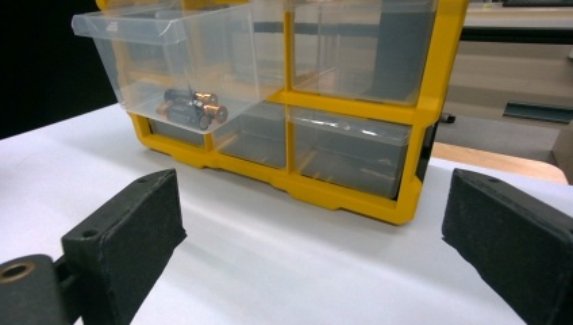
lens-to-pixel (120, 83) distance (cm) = 24.7
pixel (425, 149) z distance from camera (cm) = 25.7
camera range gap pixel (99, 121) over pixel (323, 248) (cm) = 30.4
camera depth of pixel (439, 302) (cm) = 21.3
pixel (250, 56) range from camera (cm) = 23.6
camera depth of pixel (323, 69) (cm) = 26.3
